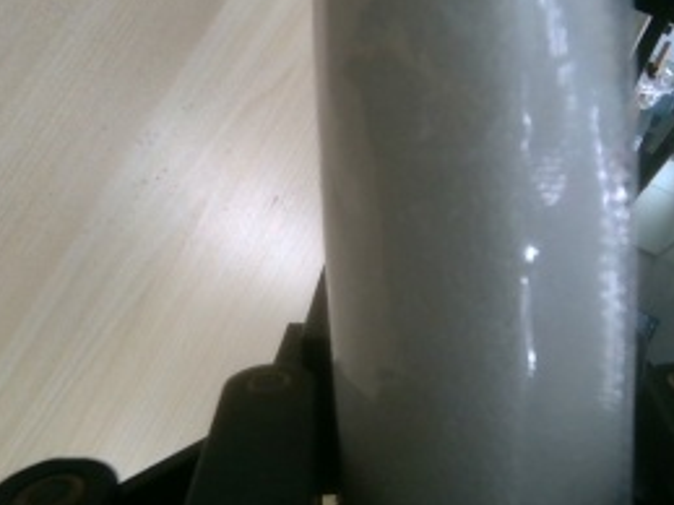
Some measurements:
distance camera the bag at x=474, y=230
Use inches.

Roughly 2.3 in

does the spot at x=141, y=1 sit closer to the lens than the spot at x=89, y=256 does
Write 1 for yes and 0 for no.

1

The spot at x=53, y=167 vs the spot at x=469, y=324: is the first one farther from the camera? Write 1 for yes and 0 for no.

1

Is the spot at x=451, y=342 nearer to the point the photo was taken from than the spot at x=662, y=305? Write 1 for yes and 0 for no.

1

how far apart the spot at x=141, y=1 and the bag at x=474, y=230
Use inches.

Roughly 7.8 in

